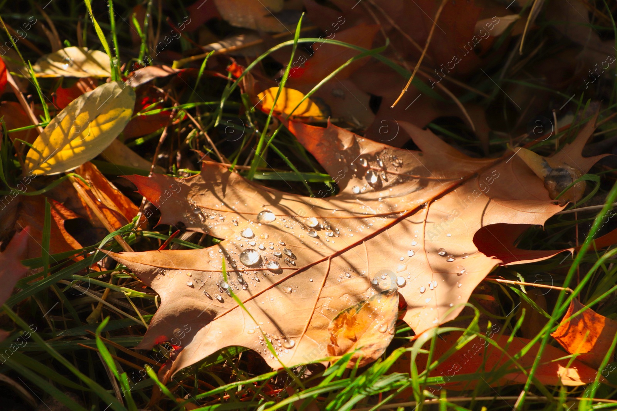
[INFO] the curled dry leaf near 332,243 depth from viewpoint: 7 inches
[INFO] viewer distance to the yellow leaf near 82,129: 7 inches
